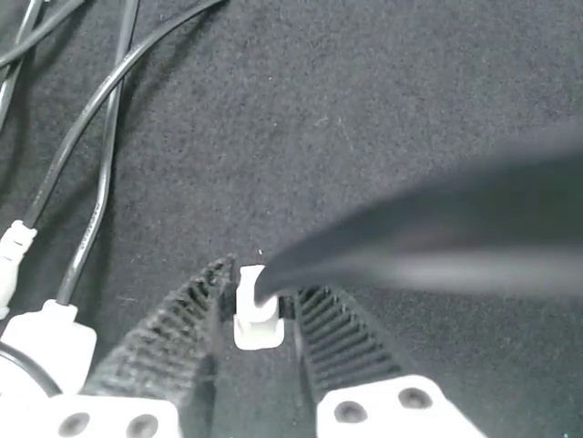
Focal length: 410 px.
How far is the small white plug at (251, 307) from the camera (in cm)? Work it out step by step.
Physical size ≈ 1.2 cm
Edge pixels: (236, 307), (278, 307)
Size in the image = 278 - 236 = 42 px
Depth = focal length × physical size / size in the image = 410 × 1.2 / 42 = 11.7 cm
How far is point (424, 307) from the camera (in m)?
0.160
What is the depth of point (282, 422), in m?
0.160
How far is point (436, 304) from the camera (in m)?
0.160
